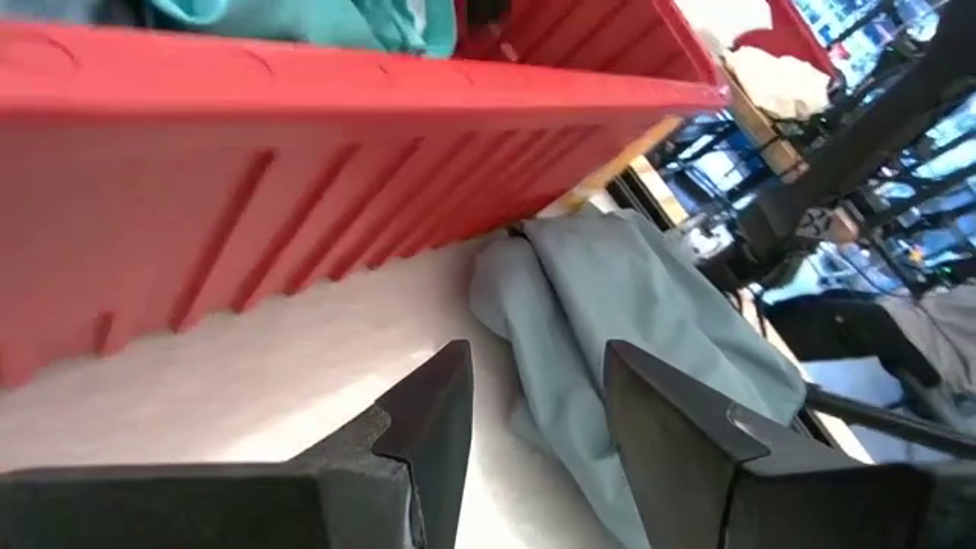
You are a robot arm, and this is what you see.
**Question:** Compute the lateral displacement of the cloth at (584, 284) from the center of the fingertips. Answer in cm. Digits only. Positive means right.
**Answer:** 6.0

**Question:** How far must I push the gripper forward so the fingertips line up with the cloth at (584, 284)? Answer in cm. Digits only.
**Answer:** 25.9

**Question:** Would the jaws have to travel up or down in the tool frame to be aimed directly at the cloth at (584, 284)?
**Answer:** down

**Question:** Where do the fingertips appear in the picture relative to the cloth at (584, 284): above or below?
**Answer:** below

